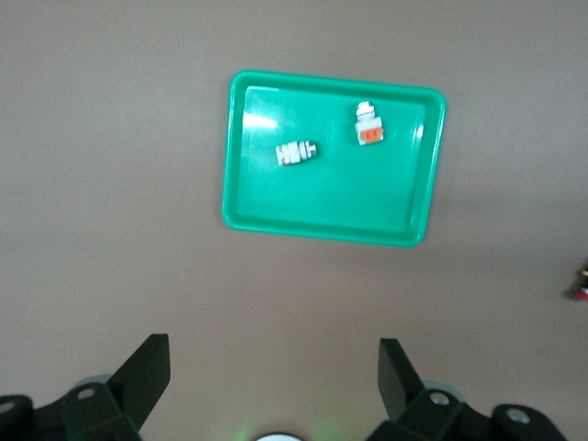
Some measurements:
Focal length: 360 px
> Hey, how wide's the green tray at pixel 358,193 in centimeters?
33.5 cm
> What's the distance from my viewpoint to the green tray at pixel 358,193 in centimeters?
60.1 cm
